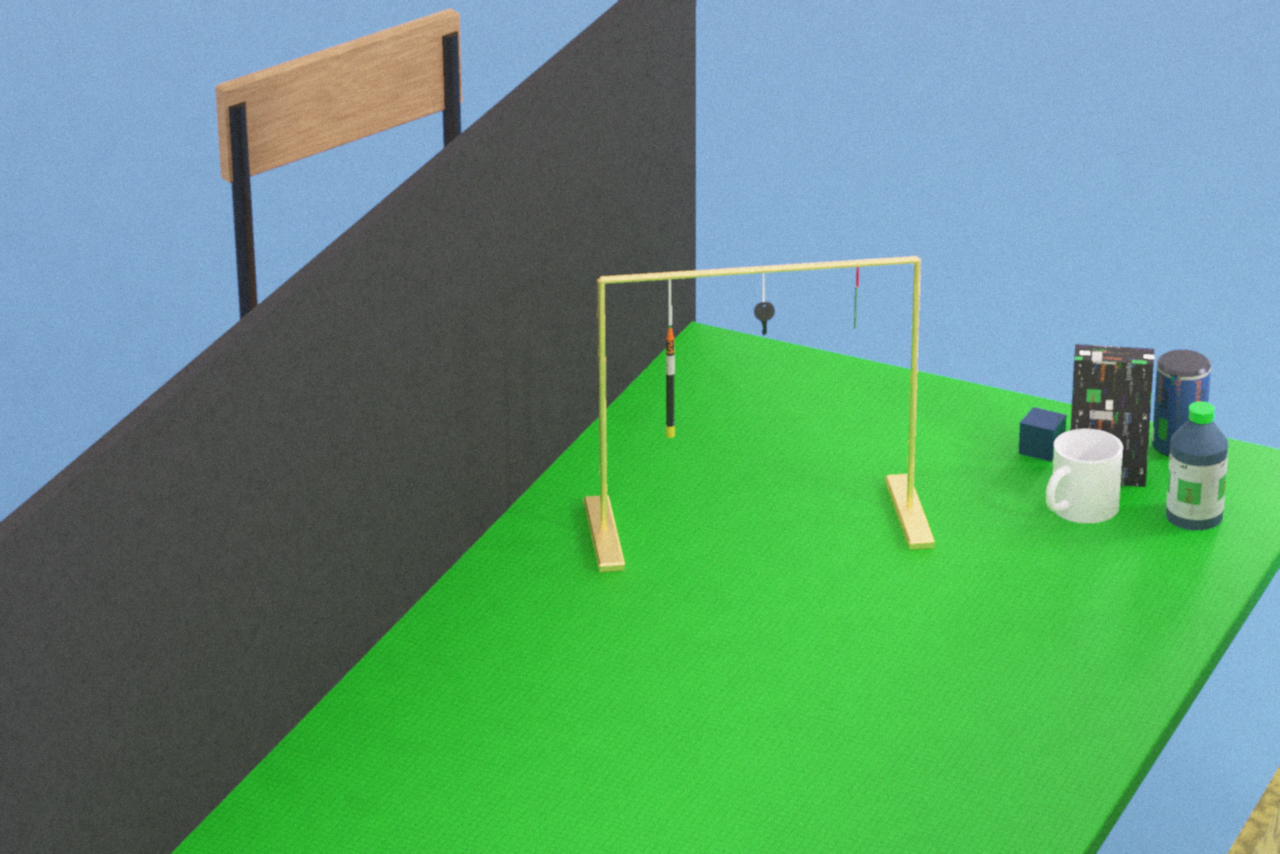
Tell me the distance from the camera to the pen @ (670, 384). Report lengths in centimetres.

472

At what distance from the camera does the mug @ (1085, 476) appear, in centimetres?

481

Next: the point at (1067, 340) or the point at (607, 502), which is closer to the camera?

point at (607, 502)

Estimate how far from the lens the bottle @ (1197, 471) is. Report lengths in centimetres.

479

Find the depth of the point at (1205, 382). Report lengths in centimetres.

493

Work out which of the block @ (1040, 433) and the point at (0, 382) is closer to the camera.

block @ (1040, 433)

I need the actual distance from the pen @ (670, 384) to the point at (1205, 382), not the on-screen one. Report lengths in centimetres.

69

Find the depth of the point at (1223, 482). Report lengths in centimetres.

481

